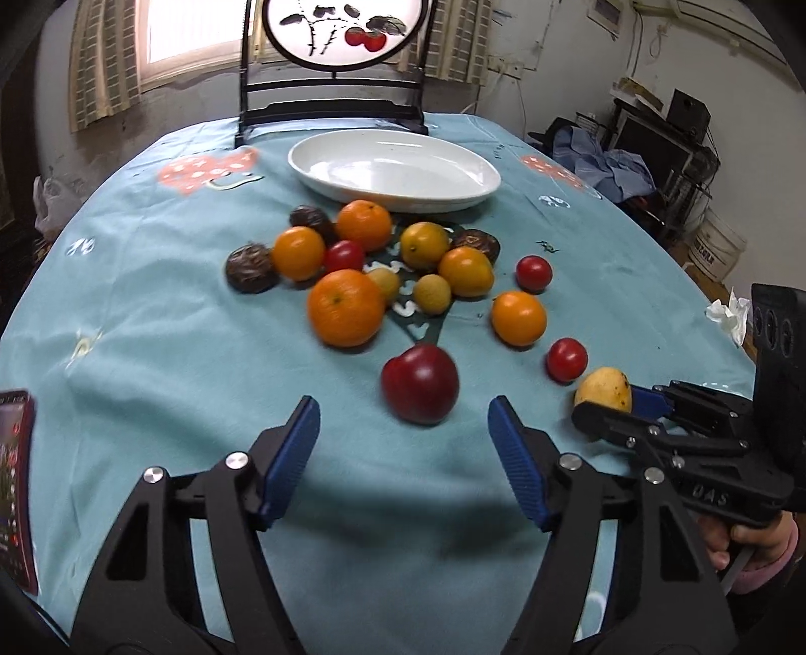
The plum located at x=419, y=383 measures 3.8 centimetres across.
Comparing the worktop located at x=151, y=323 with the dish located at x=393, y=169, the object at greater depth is the dish.
